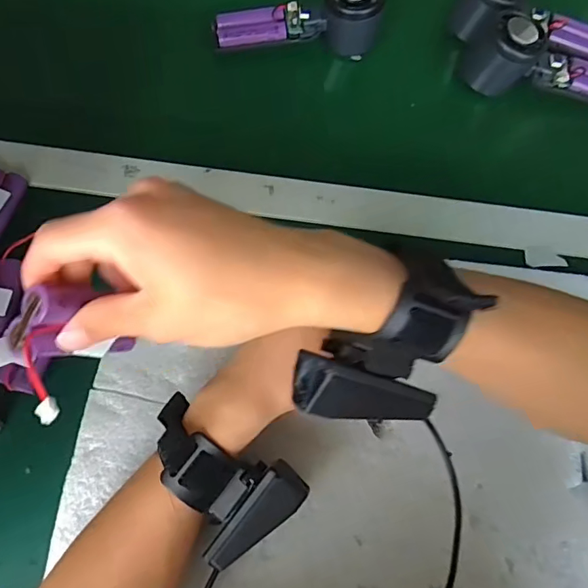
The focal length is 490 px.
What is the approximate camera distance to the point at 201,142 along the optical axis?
24.92 inches

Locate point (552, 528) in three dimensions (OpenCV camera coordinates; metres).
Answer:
(0.172, 0.156, 0.347)

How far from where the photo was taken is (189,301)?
0.641 feet

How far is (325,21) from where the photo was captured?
0.46 metres

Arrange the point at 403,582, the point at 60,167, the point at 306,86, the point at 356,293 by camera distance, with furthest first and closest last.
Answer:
1. the point at 306,86
2. the point at 60,167
3. the point at 403,582
4. the point at 356,293

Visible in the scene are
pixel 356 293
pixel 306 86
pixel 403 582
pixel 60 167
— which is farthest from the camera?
pixel 306 86

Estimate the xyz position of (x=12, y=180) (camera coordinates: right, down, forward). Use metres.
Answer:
(-0.235, -0.095, 0.383)

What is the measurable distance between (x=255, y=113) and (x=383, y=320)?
0.48 metres

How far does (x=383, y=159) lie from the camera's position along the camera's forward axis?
61.9 cm

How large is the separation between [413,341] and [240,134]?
0.49 m

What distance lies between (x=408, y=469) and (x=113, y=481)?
0.20 m

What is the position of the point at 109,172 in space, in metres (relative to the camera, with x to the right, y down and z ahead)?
(-0.163, -0.107, 0.414)

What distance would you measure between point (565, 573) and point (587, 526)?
3.4 centimetres

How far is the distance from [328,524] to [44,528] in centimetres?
19.1

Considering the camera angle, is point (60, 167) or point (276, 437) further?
point (60, 167)

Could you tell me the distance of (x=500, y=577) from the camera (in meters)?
0.33

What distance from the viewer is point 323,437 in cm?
35.2

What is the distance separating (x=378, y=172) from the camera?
2.060ft

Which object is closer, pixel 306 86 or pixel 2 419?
pixel 2 419

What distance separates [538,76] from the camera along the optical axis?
0.47m

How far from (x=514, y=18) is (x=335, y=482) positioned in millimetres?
422

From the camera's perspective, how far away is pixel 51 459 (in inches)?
13.04

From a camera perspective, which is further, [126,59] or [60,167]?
[126,59]
